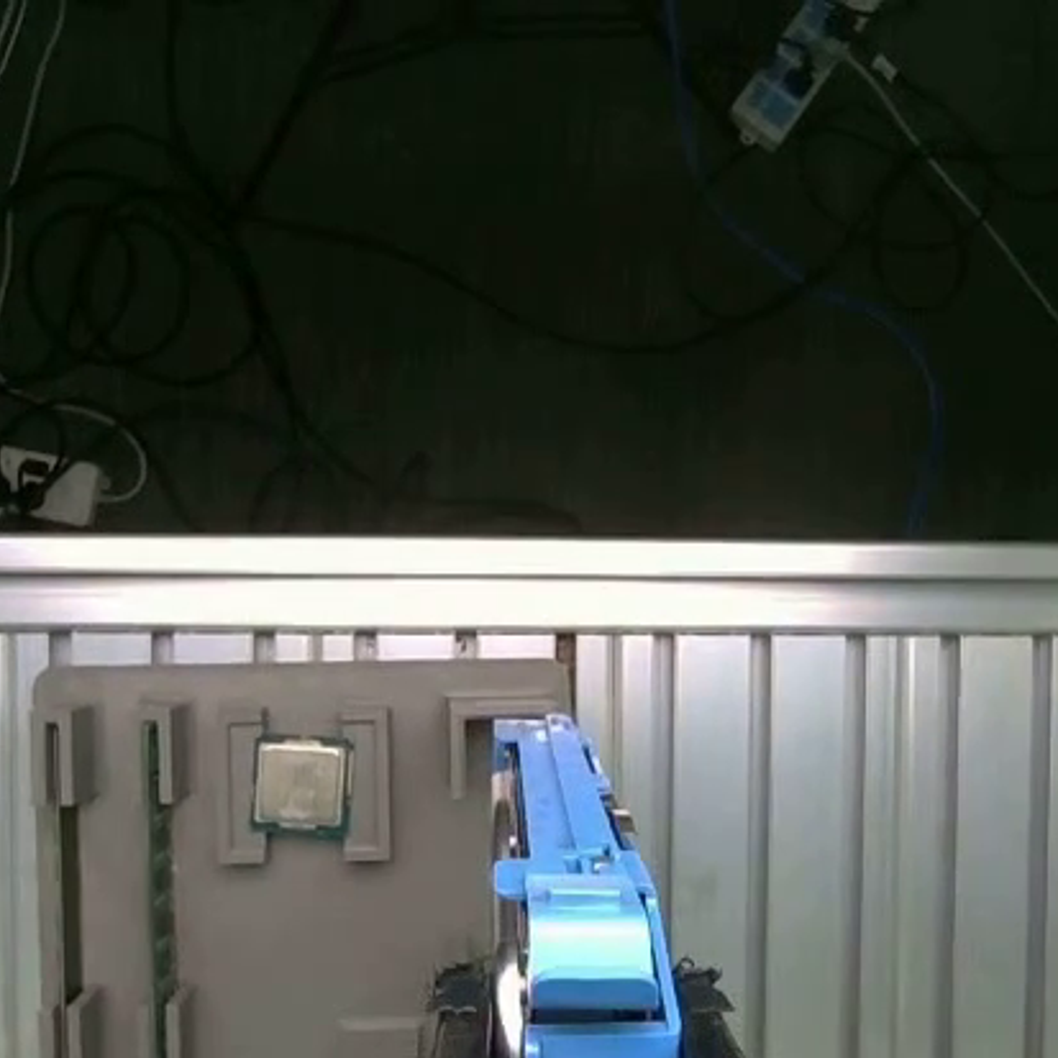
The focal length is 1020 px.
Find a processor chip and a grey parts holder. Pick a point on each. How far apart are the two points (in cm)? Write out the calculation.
Processor chip: pixel (303, 774), depth ~ 37.9 cm
Grey parts holder: pixel (247, 933), depth ~ 39.1 cm
Difference across the image ~ 6.8 cm
Depth difference = 39.1 - 37.9 = 1.2 cm
Total distance = sqrt(difference across the image**2 + depth difference**2) = sqrt(6.8**2 + 1.2**2) = 6.9 cm
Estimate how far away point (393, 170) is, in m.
1.177
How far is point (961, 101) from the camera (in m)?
1.225
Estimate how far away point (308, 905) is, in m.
0.392
